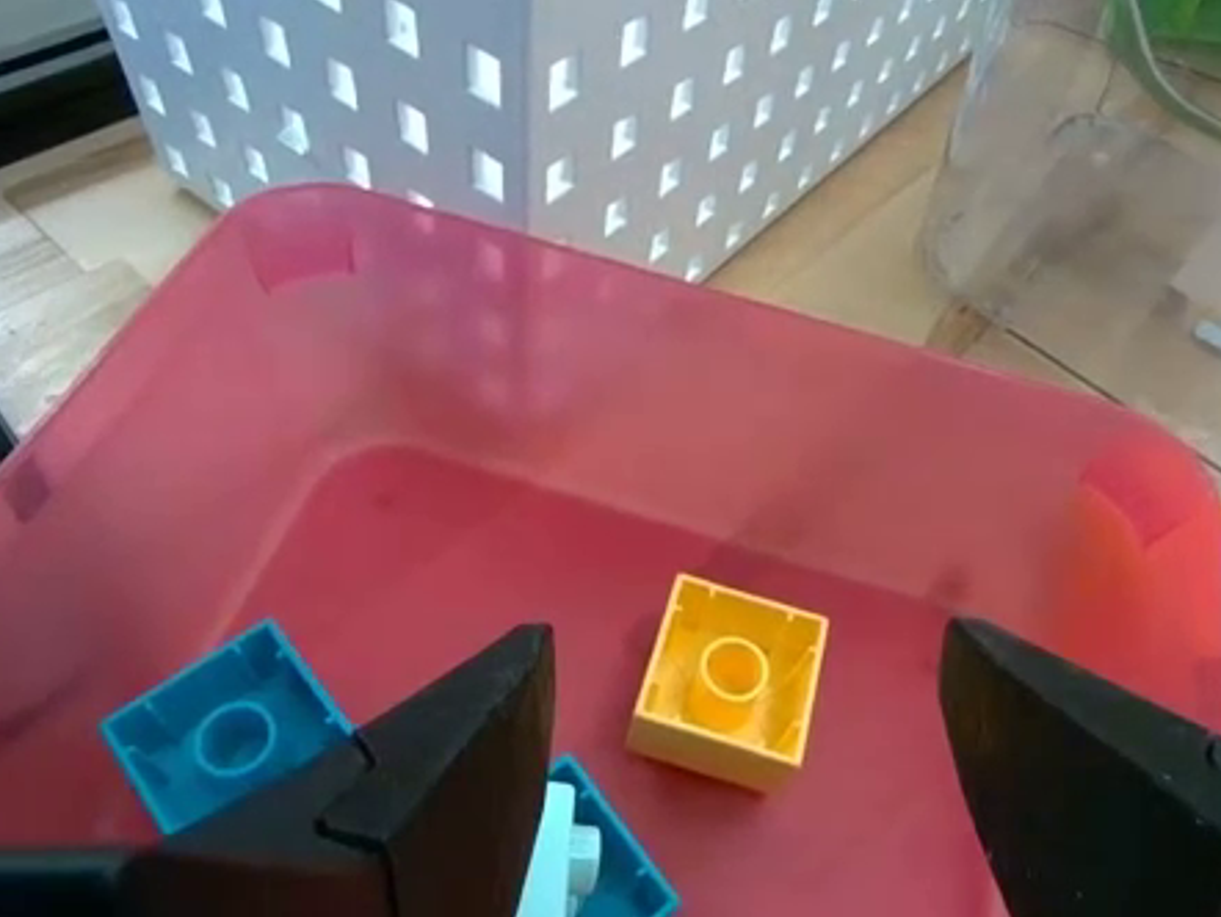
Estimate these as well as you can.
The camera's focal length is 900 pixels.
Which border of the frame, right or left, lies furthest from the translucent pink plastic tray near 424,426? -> Right.
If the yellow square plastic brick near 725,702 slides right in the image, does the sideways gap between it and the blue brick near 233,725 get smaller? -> No.
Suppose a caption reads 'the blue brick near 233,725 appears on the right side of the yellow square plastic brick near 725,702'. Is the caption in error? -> Yes.
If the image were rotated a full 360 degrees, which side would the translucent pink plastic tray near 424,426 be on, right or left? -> Left.
